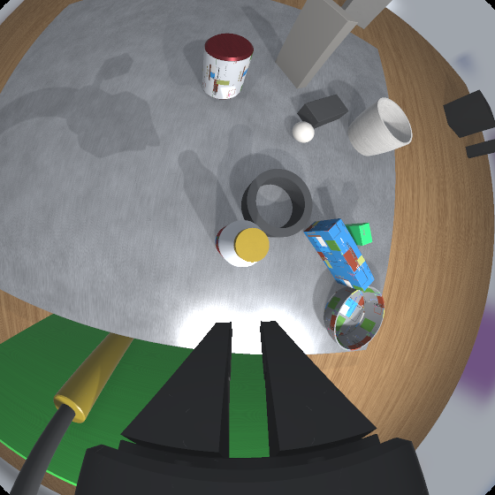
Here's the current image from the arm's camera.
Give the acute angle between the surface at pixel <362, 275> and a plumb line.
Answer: 90 degrees
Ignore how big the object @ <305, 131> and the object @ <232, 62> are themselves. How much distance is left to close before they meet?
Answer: 0.12m
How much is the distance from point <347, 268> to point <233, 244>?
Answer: 0.20m
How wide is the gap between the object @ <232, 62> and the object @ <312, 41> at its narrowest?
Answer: 0.11m
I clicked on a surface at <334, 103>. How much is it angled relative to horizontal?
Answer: 0 degrees
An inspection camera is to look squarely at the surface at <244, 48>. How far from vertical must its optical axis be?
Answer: 0 degrees
